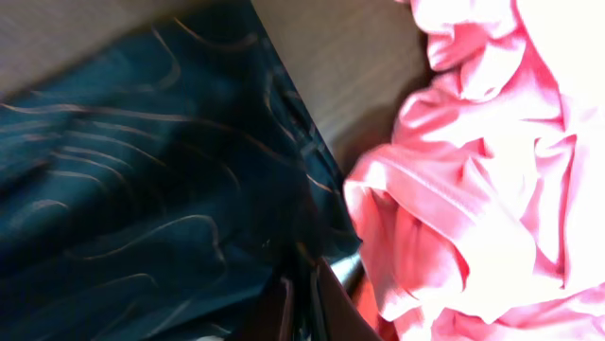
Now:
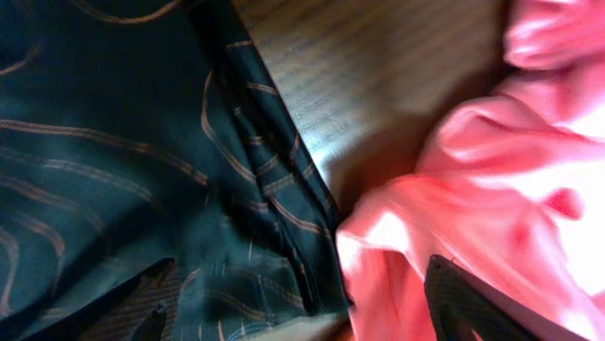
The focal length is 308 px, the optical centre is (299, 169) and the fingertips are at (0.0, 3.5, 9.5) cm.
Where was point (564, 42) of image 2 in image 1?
[452, 53]
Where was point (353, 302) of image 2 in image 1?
[361, 236]
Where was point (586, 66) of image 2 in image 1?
[466, 63]
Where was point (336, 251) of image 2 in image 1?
[343, 201]
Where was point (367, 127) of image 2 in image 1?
[355, 115]
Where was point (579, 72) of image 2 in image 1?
[464, 67]
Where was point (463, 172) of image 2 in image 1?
[416, 135]
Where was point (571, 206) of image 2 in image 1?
[486, 150]
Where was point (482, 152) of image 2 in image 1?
[424, 120]
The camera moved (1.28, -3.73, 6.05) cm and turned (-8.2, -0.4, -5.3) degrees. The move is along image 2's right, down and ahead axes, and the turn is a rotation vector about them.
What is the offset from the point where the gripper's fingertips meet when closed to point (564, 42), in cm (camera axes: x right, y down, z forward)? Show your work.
Match in image 1: (452, 53)
Lens distortion: small
Corrected for the turn = (452, 53) rotated by (8.2, 0.4, 5.3) degrees = (478, 15)
Disparity in x = 478 - 564 = -86 px
Pixels from centre = 478 - 299 = 179 px
Depth = (focal length * move right - pixels from centre * move ahead) / disparity = (308 * 1.28 - 179 * 6.05) / (-86) = (394.24 - 1082.95) / (-86) = -688.71 / (-86) = 8.0 cm
Right of the camera = (x - centre x) * depth / focal length = (564 - 299) * 8.0 / 308 = 6.9 cm
Down from the camera = (y - centre y) * depth / focal length = (42 - 169) * 8.0 / 308 = -3.3 cm
From the fingertips = (right, down, depth) - fingertips = (6.9, -3.3, 8.0) - (0.0, 3.5, 9.5) = (6.9, -6.8, -1.5) cm
If I closed now, would that point be between the fingertips? no
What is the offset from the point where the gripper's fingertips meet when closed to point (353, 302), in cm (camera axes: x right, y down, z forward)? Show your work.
Match in image 1: (361, 236)
Lens distortion: small
Corrected for the turn = (361, 236) rotated by (8.2, 0.4, 5.3) degrees = (358, 196)
Disparity in y = 196 - 302 = -106 px
Pixels from centre = 196 - 169 = 27 px
Depth = (focal length * move down - pixels from centre * move ahead) / disparity = (308 * (-3.73) - 27 * 6.05) / (-106) = (-1148.84 - 163.35) / (-106) = -1312.19 / (-106) = 12.4 cm
Right of the camera = (x - centre x) * depth / focal length = (353 - 299) * 12.4 / 308 = 2.2 cm
Down from the camera = (y - centre y) * depth / focal length = (302 - 169) * 12.4 / 308 = 5.4 cm
From the fingertips = (right, down, depth) - fingertips = (2.2, 5.4, 12.4) - (0.0, 3.5, 9.5) = (2.2, 1.9, 2.9) cm
If I closed now, would that point be between the fingertips? no
